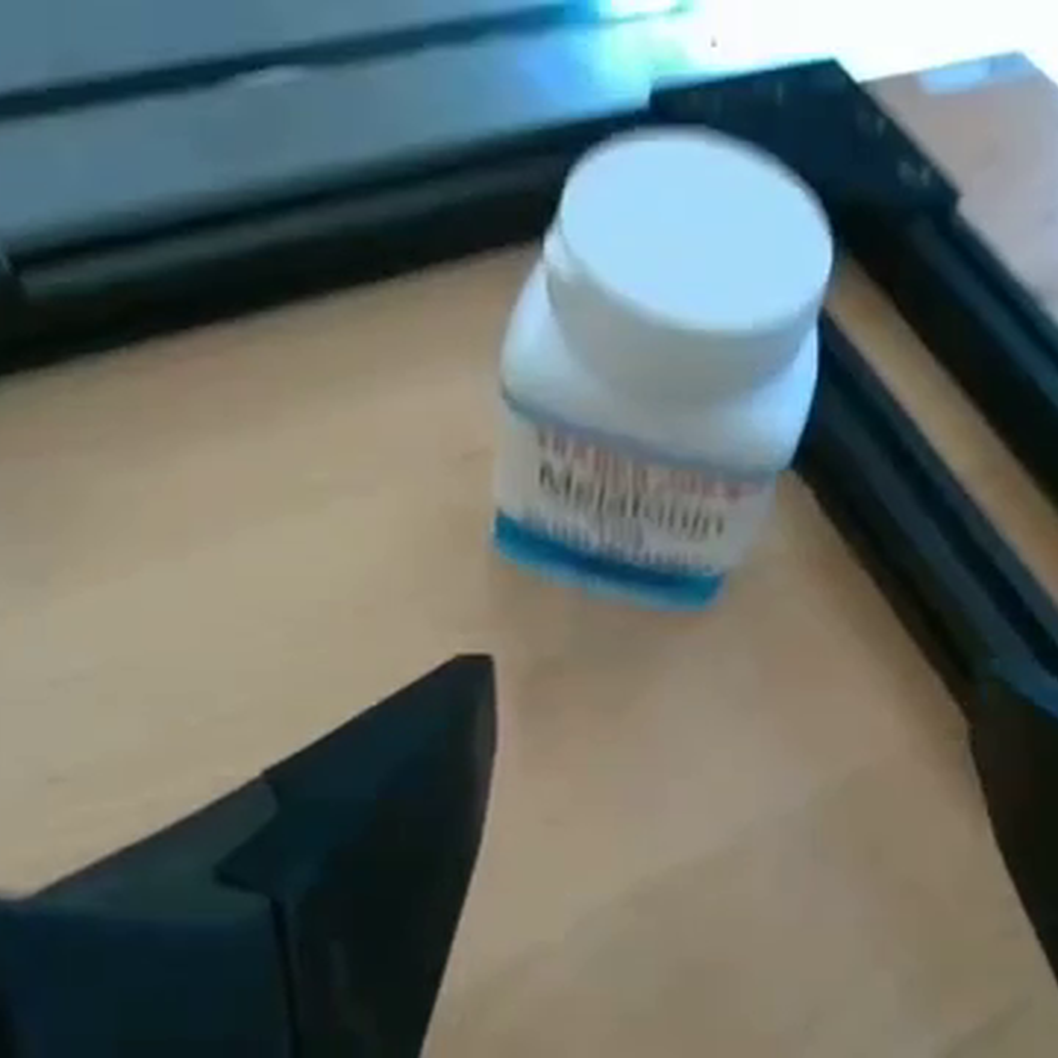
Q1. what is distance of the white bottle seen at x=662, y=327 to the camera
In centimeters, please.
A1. ~12.6 cm.

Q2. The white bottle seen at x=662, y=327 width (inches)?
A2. ~1.8 in.

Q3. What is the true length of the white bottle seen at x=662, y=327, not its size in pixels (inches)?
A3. ~3.3 in.

